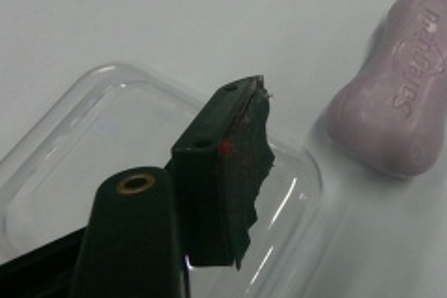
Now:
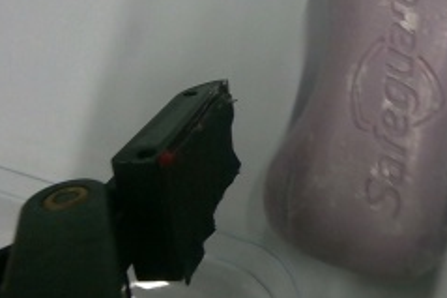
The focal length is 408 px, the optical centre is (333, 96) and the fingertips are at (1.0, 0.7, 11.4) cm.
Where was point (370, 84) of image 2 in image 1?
[406, 52]
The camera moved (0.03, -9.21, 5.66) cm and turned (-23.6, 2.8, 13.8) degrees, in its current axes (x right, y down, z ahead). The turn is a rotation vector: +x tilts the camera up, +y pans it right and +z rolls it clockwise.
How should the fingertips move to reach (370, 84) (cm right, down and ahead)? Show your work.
In image 1: (406, 52)
Lens distortion: small
With the camera's turn undone = (406, 52) rotated by (23.6, -2.8, -13.8) degrees = (358, -152)
Parallax in y = -152 − 84 = -236 px
Pixels from centre = -152 − 96 = -248 px
Depth = (focal length × move down − pixels from centre × move ahead) / parallax = (408 × (-9.21) − (-248) × 5.66) / (-236) = (-3757.68 − (-1403.68)) / (-236) = -2354 / (-236) = 10.0 cm
Right of the camera = (x − centre x) × depth / focal length = (370 − 333) × 10.0 / 408 = 0.9 cm
Down from the camera = (y − centre y) × depth / focal length = (84 − 96) × 10.0 / 408 = -0.3 cm
From the fingertips = (right, down, depth) − fingertips = (0.9, -0.3, 10.0) − (1.0, 0.7, 11.4) = (-0.1, -1.0, -1.4) cm
Between the fingers? maybe
